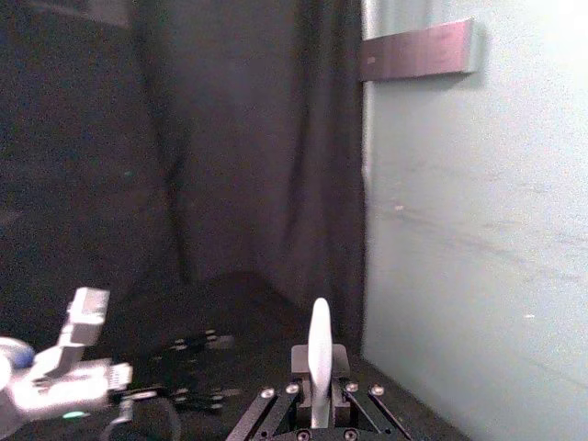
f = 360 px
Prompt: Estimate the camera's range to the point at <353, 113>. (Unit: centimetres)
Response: 87 centimetres.

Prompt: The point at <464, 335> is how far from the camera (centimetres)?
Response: 81 centimetres.

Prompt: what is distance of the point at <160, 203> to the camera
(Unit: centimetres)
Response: 82 centimetres.

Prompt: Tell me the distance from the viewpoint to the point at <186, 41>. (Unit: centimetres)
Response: 73 centimetres.

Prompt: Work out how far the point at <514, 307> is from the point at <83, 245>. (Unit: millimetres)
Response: 891 millimetres.

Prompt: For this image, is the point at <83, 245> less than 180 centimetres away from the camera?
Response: Yes.

